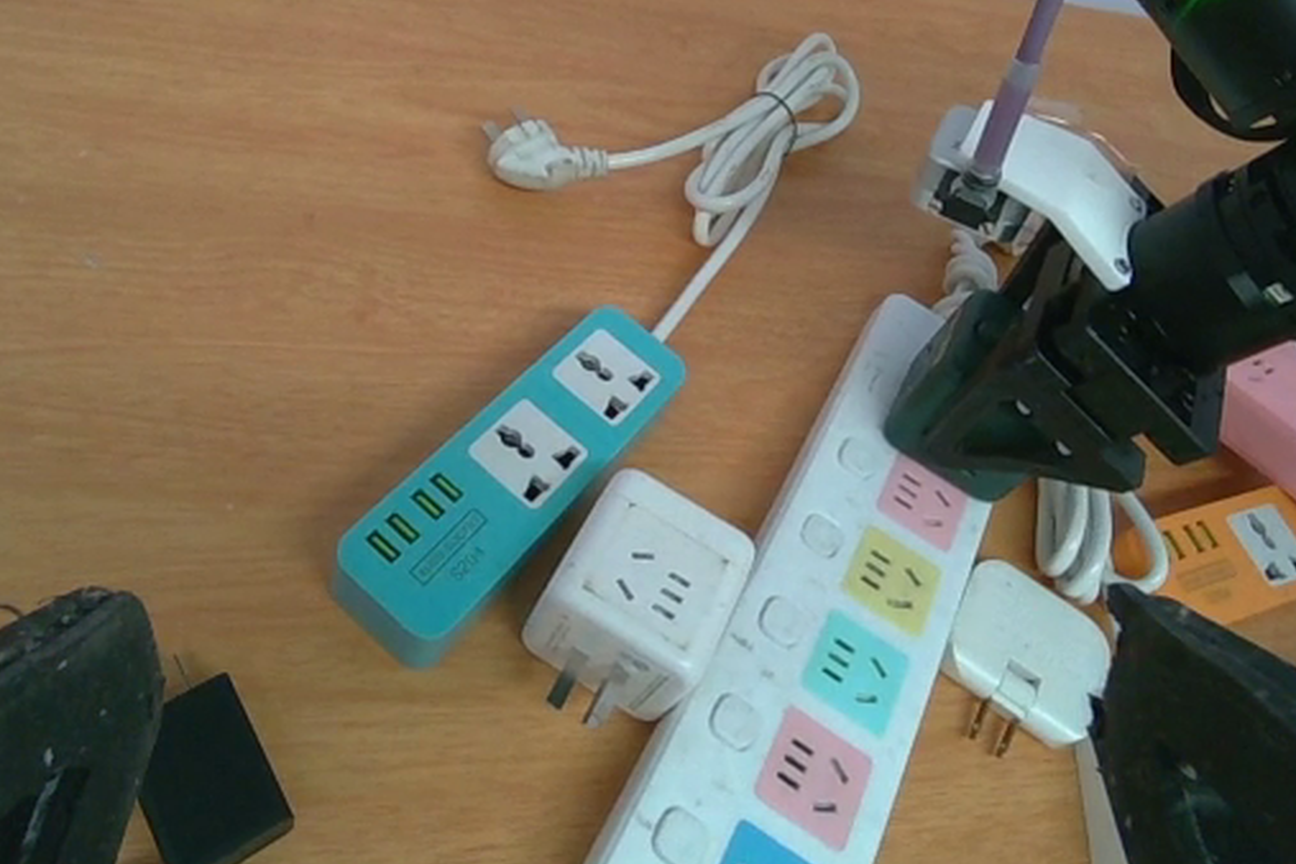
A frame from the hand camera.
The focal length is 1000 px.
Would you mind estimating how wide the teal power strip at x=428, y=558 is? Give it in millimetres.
48 millimeters.

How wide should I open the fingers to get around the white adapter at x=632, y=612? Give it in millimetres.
55 millimeters.

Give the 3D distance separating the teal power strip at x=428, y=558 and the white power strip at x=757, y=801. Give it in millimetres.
133 millimeters.

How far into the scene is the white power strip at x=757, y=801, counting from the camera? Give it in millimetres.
320 millimeters.

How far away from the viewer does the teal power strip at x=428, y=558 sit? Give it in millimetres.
339 millimeters.

